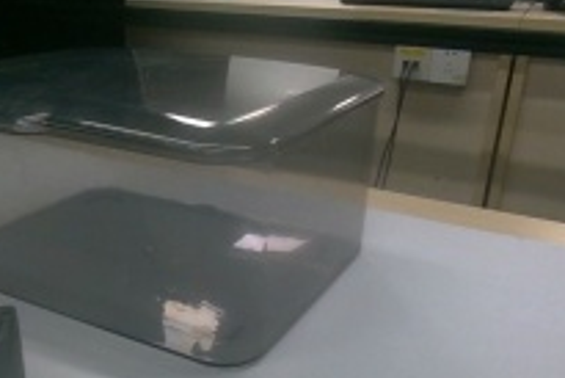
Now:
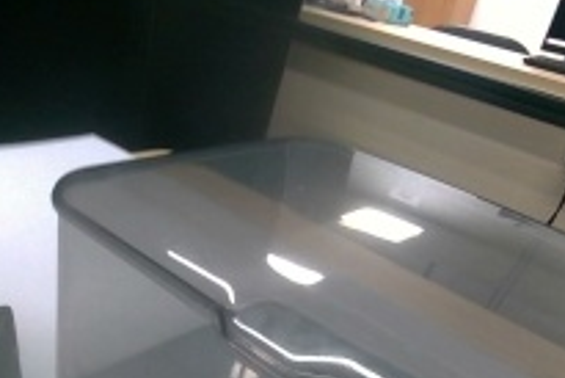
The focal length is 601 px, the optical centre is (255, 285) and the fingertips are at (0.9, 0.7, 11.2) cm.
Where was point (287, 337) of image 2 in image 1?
[14, 112]
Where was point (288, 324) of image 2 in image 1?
[16, 106]
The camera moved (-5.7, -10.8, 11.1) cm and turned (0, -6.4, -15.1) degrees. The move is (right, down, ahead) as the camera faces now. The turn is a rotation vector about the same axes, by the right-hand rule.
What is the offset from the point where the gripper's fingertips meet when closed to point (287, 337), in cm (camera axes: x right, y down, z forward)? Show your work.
Match in image 1: (14, 112)
Lens distortion: small
With the camera's turn undone = (14, 112) rotated by (0, 6.4, 15.1) degrees = (139, 71)
Shift in y = 71 - 337 = -266 px
Pixels from centre = 71 - 285 = -214 px
Depth = (focal length · move down - pixels from centre · move ahead) / shift = (601 · (-10.8) - (-214) · 11.1) / (-266) = (-6490.8 - (-2375.4)) / (-266) = -4115.4 / (-266) = 15.5 cm
Right of the camera = (x - centre x) · depth / focal length = (287 - 255) · 15.5 / 601 = 0.8 cm
Down from the camera = (y - centre y) · depth / focal length = (337 - 285) · 15.5 / 601 = 1.3 cm
From the fingertips = (right, down, depth) - fingertips = (0.8, 1.3, 15.5) - (0.9, 0.7, 11.2) = (-0.1, 0.6, 4.3) cm
Between the fingers? no
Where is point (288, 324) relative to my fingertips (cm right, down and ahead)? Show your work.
Match in image 1: (16, 106)
Lens distortion: small
With the camera's turn undone = (16, 106) rotated by (0, 6.4, 15.1) degrees = (142, 66)
Shift in y = 66 - 324 = -258 px
Pixels from centre = 66 - 285 = -219 px
Depth = (focal length · move down - pixels from centre · move ahead) / shift = (601 · (-10.8) - (-219) · 11.1) / (-258) = (-6490.8 - (-2430.9)) / (-258) = -4059.9 / (-258) = 15.7 cm
Right of the camera = (x - centre x) · depth / focal length = (288 - 255) · 15.7 / 601 = 0.9 cm
Down from the camera = (y - centre y) · depth / focal length = (324 - 285) · 15.7 / 601 = 1.0 cm
From the fingertips = (right, down, depth) - fingertips = (0.9, 1.0, 15.7) - (0.9, 0.7, 11.2) = (0.0, 0.3, 4.5) cm
Between the fingers? no
